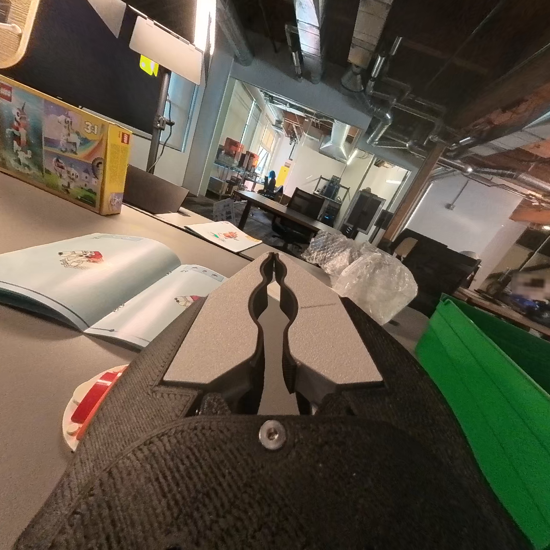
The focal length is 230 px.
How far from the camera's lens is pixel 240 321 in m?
0.085

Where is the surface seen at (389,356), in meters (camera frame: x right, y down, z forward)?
(0.036, 0.025, 0.072)

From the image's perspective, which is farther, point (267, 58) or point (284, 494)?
point (267, 58)

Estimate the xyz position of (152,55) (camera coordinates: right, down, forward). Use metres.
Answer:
(-0.322, -0.576, 0.606)

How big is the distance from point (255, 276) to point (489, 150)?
17.199ft

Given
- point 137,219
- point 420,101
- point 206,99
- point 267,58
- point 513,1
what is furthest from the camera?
point 206,99

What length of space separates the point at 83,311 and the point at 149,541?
202 millimetres

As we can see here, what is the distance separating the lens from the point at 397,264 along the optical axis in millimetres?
396

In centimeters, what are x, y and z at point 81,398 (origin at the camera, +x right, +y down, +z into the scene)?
(-11.2, 7.2, 13.4)

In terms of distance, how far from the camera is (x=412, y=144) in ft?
14.391

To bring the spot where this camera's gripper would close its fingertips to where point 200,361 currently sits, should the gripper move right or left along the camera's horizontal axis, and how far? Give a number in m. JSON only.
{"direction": "left", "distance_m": 0.022}

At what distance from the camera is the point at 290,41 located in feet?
11.744

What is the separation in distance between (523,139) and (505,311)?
249.0 centimetres

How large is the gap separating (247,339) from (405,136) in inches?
233.75

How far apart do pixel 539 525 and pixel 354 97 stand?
545.8cm

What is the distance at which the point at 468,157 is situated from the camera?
4.572 metres

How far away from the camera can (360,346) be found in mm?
75

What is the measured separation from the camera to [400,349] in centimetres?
7.4

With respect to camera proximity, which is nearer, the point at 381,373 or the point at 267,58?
the point at 381,373

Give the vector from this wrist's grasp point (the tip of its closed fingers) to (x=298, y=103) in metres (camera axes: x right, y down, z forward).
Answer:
(0.447, -3.310, 4.312)

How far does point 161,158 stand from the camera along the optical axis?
429.0cm

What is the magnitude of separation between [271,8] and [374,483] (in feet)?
17.282

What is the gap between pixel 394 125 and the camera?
455.4 cm

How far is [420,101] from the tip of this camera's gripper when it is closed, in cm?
524.7

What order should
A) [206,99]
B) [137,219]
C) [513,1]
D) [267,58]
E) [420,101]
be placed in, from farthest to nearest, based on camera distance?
[206,99] > [267,58] > [420,101] > [513,1] > [137,219]

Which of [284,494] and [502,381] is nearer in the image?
[284,494]

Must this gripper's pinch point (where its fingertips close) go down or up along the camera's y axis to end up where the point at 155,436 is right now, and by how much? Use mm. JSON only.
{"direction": "down", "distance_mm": 49}
